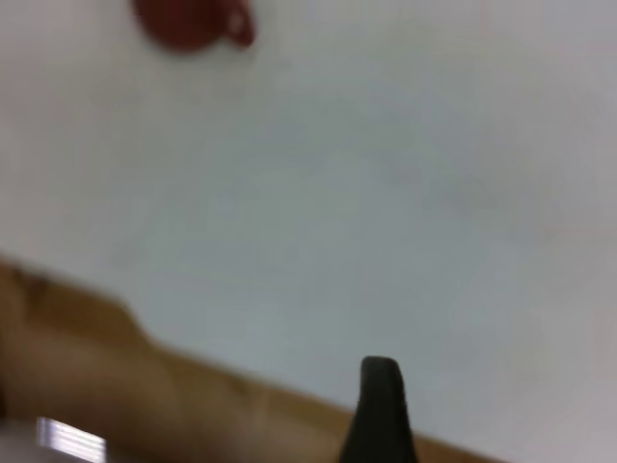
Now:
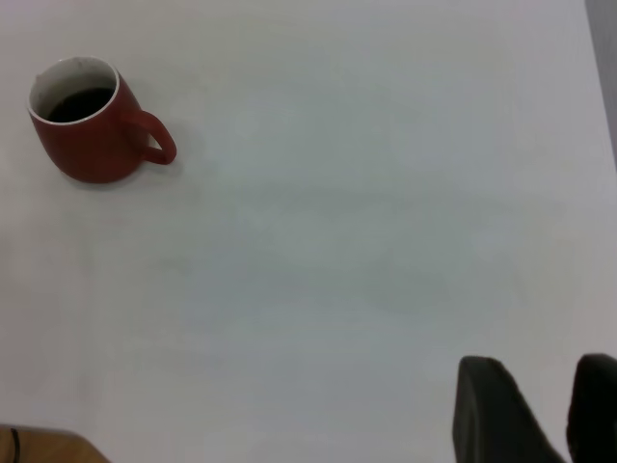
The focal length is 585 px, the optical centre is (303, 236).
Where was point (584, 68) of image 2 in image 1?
out of view
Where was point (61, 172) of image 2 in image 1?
[140, 28]
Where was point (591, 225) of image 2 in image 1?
out of view
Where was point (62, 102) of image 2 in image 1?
out of view
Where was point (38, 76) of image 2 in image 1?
out of view
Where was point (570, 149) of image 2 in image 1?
out of view
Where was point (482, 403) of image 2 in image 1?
on the gripper
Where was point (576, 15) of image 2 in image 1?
out of view
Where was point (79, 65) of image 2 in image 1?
out of view
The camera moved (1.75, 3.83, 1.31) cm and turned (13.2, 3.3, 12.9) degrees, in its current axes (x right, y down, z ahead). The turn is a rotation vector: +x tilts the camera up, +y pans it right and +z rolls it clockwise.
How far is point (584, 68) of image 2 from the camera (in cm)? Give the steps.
Match in image 1: out of view, so can't triangulate
Depth by eye ≈ 63.8 cm
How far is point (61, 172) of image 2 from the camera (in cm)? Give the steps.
Match in image 1: (140, 28)
Lens distortion: small
With the camera's turn undone = (140, 28) rotated by (-13.2, -3.3, -12.9) degrees = (85, 211)
Parallax in y = 211 − 172 = 39 px
Pixels from centre = 211 − 236 = -25 px
Depth = (focal length × move down − pixels from centre × move ahead) / parallax = (585 × 3.83 − (-25) × 1.31) / 39 = (2240.55 − (-32.75)) / 39 = 2273.3 / 39 = 58.3 cm
